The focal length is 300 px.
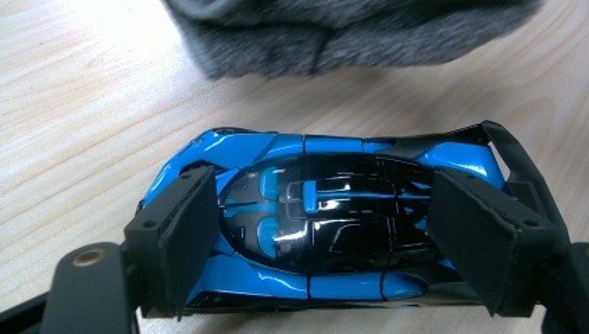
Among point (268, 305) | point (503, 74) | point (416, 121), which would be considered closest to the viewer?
point (268, 305)

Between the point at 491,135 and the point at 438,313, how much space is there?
2.80 inches

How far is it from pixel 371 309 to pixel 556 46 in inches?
8.93

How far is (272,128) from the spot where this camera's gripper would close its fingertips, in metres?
0.051

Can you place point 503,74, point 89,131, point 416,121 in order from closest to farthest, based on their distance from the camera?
point 89,131 → point 416,121 → point 503,74

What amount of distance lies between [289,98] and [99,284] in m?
0.128

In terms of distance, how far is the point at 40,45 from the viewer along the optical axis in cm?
16.2

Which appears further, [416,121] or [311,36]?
[416,121]

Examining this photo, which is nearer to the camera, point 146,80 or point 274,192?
point 274,192

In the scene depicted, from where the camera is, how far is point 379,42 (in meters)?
0.118

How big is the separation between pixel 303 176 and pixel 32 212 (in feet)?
0.372

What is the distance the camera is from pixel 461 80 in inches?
7.20

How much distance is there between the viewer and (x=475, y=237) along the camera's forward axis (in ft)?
0.231

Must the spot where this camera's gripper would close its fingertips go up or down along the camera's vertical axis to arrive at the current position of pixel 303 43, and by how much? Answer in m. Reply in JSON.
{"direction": "up", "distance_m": 0.056}

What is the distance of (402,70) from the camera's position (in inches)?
7.14

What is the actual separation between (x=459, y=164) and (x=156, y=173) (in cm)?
12.3

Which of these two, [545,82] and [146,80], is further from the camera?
[545,82]

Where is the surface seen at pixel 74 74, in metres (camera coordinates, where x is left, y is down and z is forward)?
(0.114, -0.048, 0.155)

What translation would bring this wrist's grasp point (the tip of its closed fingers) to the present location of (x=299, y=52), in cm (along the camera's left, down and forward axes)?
(0.8, -5.4, 0.8)

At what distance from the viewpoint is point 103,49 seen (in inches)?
6.50

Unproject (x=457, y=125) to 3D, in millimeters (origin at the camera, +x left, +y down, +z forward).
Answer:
(-90, -23, 165)

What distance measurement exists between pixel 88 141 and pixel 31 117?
3.1 centimetres

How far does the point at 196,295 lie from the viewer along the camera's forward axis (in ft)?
0.269

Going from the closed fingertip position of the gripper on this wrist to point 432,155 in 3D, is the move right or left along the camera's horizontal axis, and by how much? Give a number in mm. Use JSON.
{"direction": "right", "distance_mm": 38}

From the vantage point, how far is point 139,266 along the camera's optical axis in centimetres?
6.2

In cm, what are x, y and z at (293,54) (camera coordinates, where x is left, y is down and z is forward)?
(0.0, -4.5, 12.1)

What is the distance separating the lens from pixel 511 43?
20.6cm
